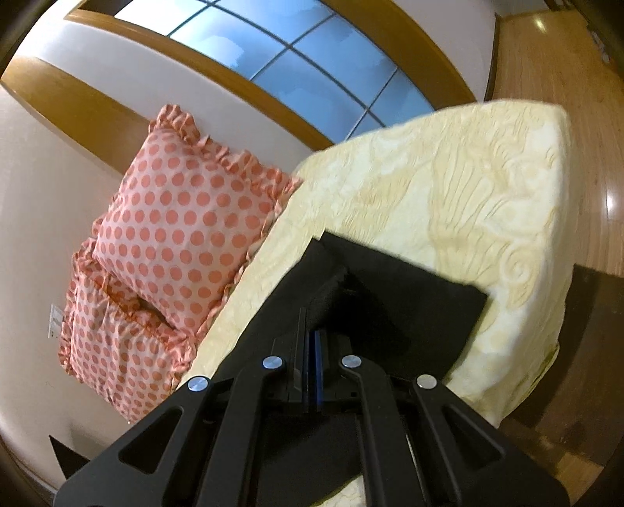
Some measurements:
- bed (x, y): (448, 187)
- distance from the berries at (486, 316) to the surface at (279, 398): Not in this picture
